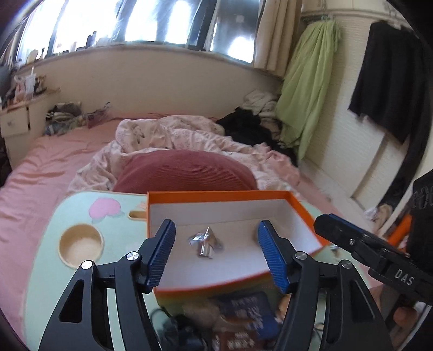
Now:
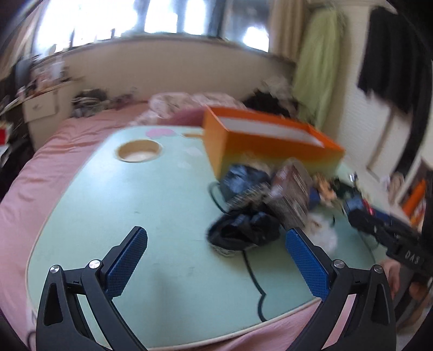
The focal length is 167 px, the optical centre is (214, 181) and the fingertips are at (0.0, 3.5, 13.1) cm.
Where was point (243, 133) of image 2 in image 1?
[178, 290]
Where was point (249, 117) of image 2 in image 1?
[204, 198]
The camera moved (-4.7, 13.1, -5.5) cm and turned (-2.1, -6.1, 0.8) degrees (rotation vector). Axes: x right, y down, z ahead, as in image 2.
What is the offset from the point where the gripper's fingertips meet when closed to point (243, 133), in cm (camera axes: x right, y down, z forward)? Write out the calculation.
Match in image 1: (178, 290)
Lens distortion: too large to triangulate
Depth by eye ≈ 16.8 cm
Right of the camera ≈ 3.0 cm
Down from the camera ≈ -5.0 cm
From the fingertips = (right, down, depth) − fingertips = (3.0, -5.0, 16.8) − (0.0, 3.5, 13.1) = (3.0, -8.5, 3.7) cm
Is that point where the fingertips would close? no
